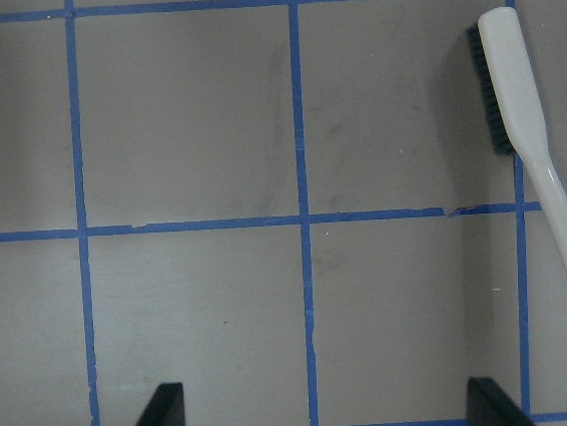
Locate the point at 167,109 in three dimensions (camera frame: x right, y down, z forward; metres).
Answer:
(-0.126, -0.113, 0.509)

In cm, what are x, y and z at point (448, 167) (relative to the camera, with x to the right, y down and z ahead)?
(18.1, -5.0, 50.7)

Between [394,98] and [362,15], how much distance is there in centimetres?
9.6

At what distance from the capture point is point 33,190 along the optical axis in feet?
1.686

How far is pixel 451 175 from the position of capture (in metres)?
0.507

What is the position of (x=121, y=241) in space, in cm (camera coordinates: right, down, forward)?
(-17.9, 3.1, 51.5)

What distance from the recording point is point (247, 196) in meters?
0.512

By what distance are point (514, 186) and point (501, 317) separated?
0.146 metres

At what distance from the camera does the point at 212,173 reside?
20.13 inches

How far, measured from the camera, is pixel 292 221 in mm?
512

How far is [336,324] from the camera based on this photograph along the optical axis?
1.687ft

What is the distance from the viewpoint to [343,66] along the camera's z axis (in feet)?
1.659

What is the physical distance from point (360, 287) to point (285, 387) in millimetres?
141

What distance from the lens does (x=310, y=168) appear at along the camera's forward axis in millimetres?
510

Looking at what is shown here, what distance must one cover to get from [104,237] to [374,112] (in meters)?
0.327

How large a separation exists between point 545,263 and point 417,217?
6.01 inches

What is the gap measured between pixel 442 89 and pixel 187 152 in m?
0.287

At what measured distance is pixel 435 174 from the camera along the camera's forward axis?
50.8cm
